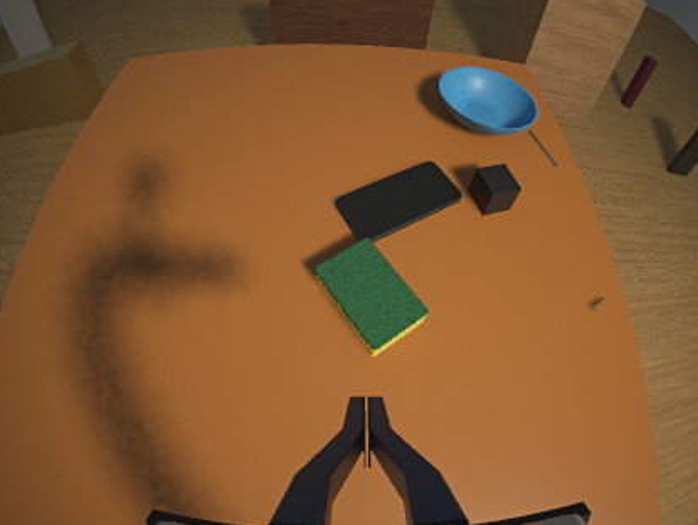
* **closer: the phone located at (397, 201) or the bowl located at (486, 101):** The phone
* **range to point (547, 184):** 19.4 in
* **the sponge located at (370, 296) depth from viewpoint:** 14.6 in
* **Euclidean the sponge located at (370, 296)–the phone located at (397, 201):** 5.6 in
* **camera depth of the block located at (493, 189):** 16.8 in
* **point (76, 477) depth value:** 11.4 in
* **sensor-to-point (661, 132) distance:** 69.6 in
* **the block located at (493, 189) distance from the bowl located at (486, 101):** 9.4 in
